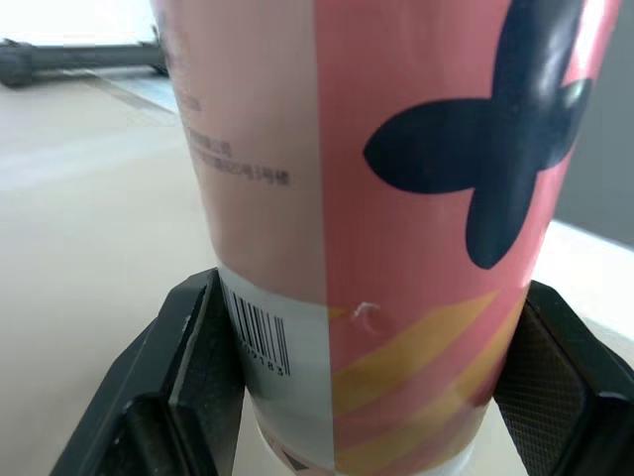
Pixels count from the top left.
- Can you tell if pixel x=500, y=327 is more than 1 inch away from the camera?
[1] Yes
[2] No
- 1
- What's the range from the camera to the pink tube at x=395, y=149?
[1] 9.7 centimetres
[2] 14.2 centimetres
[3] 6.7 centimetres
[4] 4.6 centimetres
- 4
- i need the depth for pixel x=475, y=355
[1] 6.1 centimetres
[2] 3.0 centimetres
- 1
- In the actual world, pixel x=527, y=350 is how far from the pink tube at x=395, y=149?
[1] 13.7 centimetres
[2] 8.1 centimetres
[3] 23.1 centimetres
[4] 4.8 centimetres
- 4
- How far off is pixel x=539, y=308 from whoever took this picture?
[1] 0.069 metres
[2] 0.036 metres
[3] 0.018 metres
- 1
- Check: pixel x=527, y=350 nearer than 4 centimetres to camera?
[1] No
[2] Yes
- 1
